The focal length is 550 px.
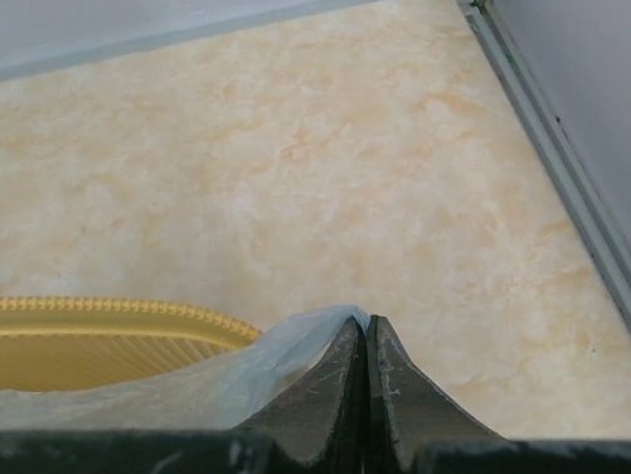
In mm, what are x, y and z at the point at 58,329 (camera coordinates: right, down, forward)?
(-88, 32, 199)

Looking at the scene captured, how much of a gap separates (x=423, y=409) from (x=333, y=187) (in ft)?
1.506

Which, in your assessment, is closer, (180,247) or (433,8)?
(180,247)

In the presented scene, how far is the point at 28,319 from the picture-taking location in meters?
0.200

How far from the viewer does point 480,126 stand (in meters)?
0.553

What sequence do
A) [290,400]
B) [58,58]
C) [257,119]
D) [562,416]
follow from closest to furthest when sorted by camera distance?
[290,400]
[562,416]
[257,119]
[58,58]

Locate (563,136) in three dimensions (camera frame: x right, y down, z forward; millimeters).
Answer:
(265, -107, 557)

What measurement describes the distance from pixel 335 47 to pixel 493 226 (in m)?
0.271

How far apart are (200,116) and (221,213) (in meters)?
0.119

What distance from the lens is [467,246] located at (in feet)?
1.627

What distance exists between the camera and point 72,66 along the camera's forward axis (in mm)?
629

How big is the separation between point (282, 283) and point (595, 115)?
35.6cm

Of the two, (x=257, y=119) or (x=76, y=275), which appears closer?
(x=76, y=275)

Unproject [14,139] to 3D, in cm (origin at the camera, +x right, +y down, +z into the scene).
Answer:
(-30.1, -9.8, 59.0)

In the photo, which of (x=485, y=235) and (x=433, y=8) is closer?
(x=485, y=235)

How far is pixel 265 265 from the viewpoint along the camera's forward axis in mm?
505

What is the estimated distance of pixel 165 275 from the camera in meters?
0.509

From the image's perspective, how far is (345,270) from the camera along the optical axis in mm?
496

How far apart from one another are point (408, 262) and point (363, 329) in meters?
0.371

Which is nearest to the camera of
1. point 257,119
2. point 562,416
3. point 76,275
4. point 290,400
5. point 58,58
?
point 290,400

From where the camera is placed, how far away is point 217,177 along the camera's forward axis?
551 mm

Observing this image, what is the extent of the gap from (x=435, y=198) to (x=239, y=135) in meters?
0.209

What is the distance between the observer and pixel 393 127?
560mm
